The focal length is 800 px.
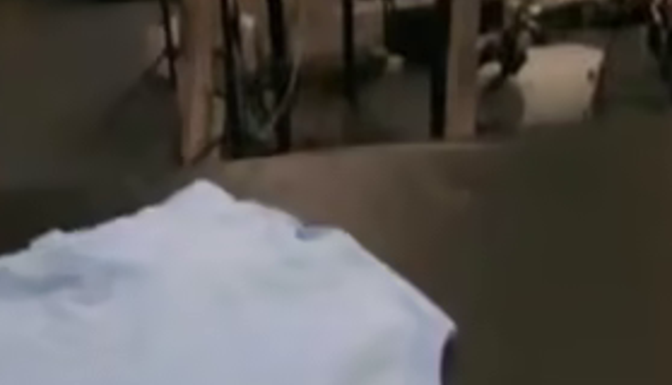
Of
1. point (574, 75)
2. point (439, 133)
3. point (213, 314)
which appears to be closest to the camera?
point (213, 314)

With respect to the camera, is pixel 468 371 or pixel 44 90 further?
pixel 44 90

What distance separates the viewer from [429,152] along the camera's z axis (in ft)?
2.302

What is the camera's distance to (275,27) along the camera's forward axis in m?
2.314

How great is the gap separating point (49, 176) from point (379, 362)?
272.6 centimetres

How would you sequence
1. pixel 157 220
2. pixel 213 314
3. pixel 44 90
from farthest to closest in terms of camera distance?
pixel 44 90, pixel 157 220, pixel 213 314

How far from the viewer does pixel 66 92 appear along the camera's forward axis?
387.3cm

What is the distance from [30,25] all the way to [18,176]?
107.42 inches

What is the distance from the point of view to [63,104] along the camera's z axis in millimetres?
3715

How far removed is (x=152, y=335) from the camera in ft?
1.489

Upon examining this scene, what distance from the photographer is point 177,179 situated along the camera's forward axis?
669 mm

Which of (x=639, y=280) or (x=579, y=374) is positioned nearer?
(x=579, y=374)

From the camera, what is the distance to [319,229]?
0.568 metres

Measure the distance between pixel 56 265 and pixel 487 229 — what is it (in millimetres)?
298

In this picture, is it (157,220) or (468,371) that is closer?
(468,371)

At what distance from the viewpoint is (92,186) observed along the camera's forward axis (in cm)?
66.3

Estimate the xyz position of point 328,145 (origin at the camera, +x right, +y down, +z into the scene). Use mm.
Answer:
(-36, -167, 2995)

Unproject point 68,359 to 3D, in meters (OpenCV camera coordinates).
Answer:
(-0.154, 0.096, 0.435)

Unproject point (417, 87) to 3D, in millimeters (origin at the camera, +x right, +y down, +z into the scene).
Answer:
(335, -441, 3621)

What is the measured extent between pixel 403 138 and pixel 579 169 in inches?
95.38

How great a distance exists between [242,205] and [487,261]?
0.191m

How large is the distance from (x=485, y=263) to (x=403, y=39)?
11.756ft

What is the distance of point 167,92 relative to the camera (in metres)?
3.775
